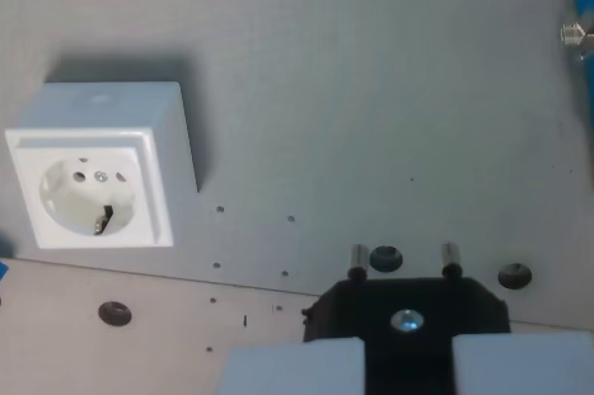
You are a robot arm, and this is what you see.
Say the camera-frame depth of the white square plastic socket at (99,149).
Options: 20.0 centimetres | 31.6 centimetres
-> 31.6 centimetres
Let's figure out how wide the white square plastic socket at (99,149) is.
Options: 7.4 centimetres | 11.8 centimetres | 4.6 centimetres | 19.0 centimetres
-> 7.4 centimetres
